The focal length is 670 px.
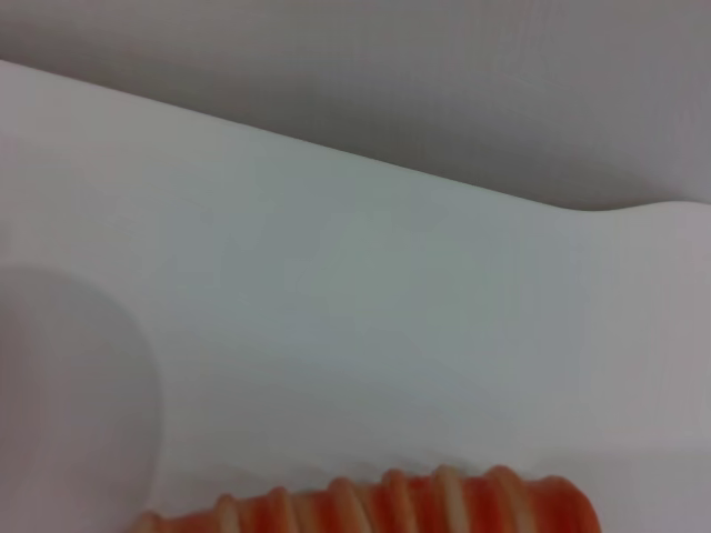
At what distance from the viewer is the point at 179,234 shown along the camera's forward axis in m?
0.286

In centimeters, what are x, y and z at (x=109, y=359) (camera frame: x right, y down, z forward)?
(-9.5, 3.4, 25.3)

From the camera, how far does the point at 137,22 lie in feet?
1.074

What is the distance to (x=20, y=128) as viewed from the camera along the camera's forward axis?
319mm

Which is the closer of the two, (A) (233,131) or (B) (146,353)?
(B) (146,353)

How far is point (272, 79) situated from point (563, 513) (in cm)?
23.0

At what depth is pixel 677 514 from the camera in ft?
0.749

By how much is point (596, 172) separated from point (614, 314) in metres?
0.071

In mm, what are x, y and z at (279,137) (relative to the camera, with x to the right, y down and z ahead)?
(-40, -63, 323)

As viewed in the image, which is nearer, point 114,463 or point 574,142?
point 114,463

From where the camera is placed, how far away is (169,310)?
26.6cm

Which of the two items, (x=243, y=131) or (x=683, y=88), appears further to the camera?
(x=243, y=131)

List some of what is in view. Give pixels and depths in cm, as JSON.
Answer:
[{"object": "bread", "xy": [388, 505], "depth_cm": 21.5}]

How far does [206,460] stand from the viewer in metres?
0.233

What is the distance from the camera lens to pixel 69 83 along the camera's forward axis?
341mm

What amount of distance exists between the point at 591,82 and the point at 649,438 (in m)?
0.137

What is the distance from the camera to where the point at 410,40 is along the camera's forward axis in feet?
0.925

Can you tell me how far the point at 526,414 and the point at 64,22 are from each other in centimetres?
29.3
